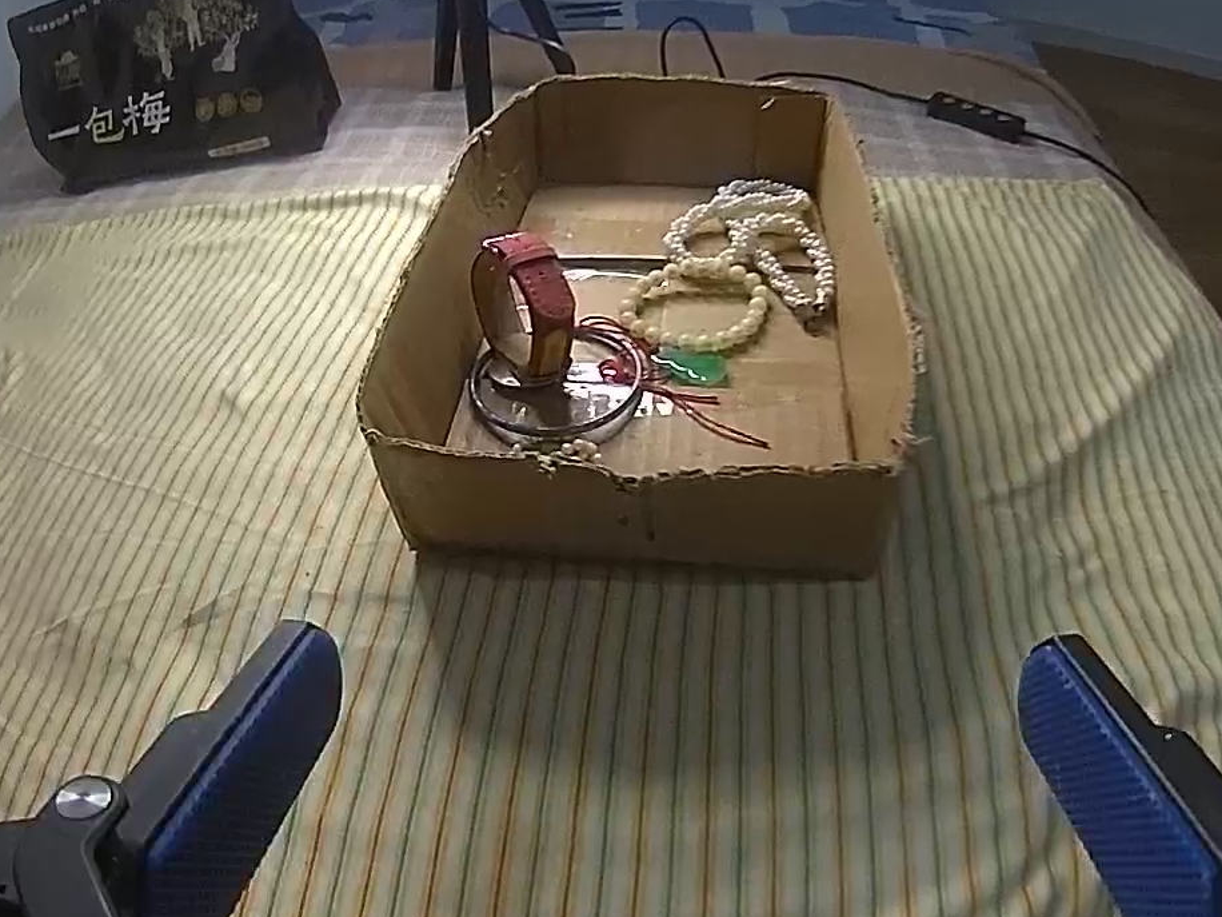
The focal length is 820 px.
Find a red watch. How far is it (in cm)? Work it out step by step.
Pixel: (522, 295)
Endpoints: (507, 233), (544, 384)
Apparent size = √((544 - 507)² + (384 - 233)²) = 155 px
Real size ≈ 5.9 cm
Distance = focal length · real size / apparent size = 820 · 5.9 / 155 = 31.2 cm
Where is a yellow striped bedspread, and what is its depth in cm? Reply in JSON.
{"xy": [649, 880], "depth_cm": 19.6}
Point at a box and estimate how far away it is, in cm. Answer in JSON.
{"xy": [588, 162], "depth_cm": 43.6}
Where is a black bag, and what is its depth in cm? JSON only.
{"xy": [182, 66], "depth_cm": 44.8}
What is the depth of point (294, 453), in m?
0.306
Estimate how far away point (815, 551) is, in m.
0.251
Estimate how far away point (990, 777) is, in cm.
21.1
